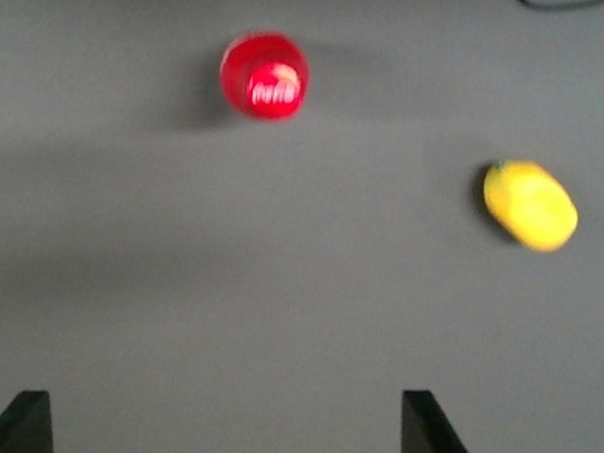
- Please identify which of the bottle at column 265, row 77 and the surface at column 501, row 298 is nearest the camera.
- the bottle at column 265, row 77
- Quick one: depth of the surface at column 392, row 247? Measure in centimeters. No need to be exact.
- 50 centimetres
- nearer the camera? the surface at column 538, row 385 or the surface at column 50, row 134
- the surface at column 50, row 134
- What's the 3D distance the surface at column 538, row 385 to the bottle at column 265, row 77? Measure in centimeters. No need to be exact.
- 43 centimetres
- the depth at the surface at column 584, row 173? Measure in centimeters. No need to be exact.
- 51 centimetres
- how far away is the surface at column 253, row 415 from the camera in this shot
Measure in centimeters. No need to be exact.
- 53 centimetres
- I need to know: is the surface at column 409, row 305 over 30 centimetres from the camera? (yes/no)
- yes
